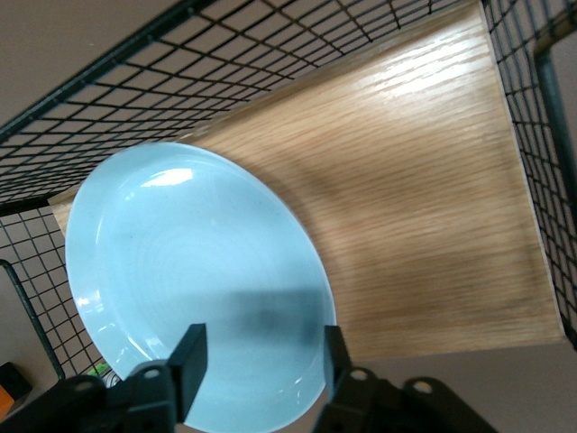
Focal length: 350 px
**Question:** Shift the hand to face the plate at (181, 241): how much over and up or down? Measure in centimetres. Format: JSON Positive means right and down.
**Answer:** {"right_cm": -5.3, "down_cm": -4.1}

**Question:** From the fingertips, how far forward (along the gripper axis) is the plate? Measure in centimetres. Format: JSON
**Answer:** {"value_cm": 4.8}

